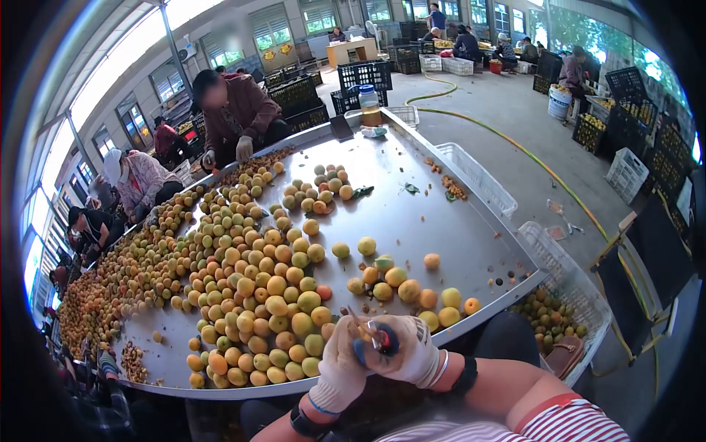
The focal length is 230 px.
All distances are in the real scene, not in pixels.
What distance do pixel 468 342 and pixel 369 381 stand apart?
12.06 inches

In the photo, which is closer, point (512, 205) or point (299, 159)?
point (512, 205)

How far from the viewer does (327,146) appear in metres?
0.962

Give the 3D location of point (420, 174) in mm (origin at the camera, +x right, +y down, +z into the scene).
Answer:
(182, -157, 718)

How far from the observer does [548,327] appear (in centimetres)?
50.8

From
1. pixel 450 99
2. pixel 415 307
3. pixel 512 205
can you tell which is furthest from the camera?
pixel 450 99

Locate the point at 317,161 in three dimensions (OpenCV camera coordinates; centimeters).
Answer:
(-19.3, -24.6, 87.6)

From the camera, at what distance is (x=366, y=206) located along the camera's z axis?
0.685 meters

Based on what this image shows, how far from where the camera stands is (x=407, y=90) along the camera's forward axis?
2.209 meters

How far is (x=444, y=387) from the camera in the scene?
0.779 feet

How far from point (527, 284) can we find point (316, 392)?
0.430 m

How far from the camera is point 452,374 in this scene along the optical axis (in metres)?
0.240

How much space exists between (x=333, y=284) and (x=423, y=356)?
32.8cm

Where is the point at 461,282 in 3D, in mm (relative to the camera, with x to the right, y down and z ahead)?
(218, 136, 463)

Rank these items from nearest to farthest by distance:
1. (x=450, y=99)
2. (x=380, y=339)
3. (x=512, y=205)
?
(x=380, y=339) < (x=512, y=205) < (x=450, y=99)

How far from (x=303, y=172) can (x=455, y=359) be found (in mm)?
803

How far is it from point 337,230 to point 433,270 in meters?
0.291

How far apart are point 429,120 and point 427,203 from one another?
1.332m

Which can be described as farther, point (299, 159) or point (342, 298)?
point (299, 159)

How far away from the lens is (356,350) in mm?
237

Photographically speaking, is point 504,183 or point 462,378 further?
point 504,183

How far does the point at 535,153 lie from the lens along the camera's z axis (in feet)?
3.706

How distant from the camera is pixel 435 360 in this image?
0.839 ft
